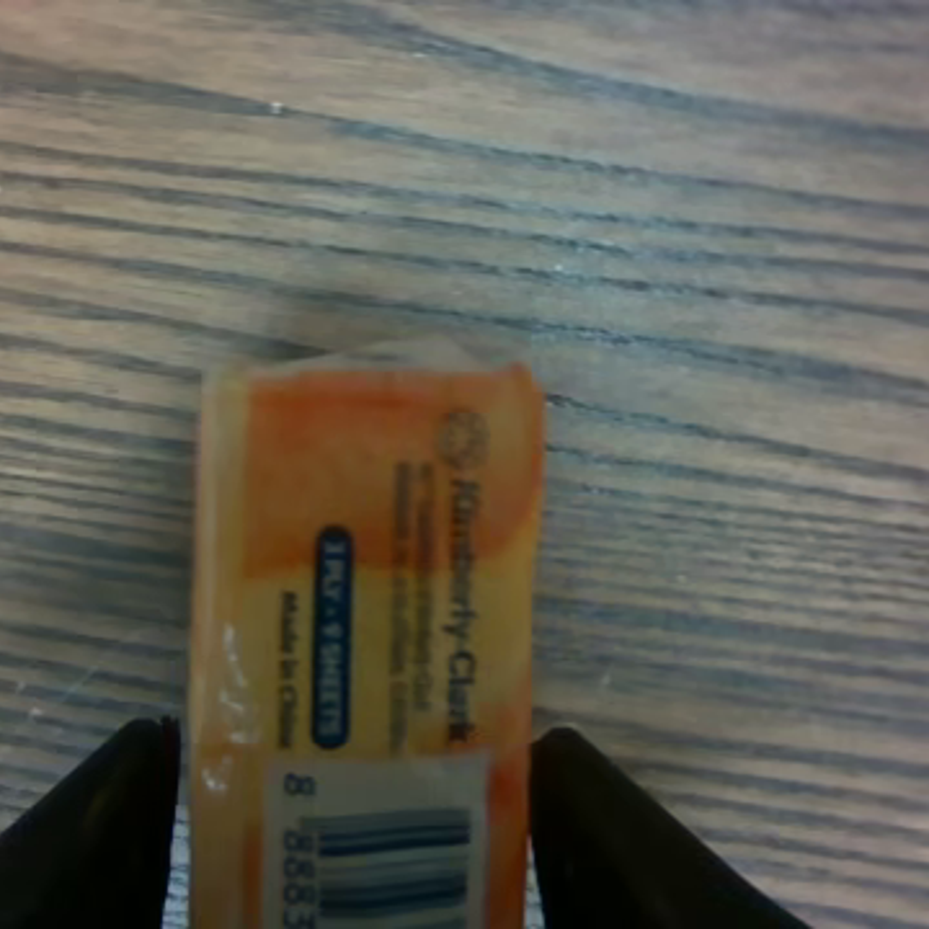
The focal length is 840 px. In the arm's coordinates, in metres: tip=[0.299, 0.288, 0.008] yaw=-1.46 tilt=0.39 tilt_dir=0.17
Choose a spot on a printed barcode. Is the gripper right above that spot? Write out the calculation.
Printed barcode: pixel (396, 863)
Where the gripper would land: (357, 769)
Offset right in the picture ≈ 0.005 m
Offset up in the picture ≈ -0.001 m
Picture right, in the arm's axes = (cos(yaw), sin(yaw)) = (cos(-1.46), sin(-1.46)) = (0.111, -0.994)
Picture up, in the arm's axes = (-sin(yaw), cos(yaw)) = (0.994, 0.111)
Move = offset right × picture right + offset up × picture up = 0.005 × (0.111, -0.994) + (-0.001) × (0.994, 0.111) = (0.000, -0.005) m
Target = tip + move = (0.299, 0.288) + (0.000, -0.005) = (0.299, 0.283) m
Length of the move = √(0.000² + (-0.005)²) = 0.005 m
Lined up (within 0.02 m)? 0.005 < 0.02, so yes
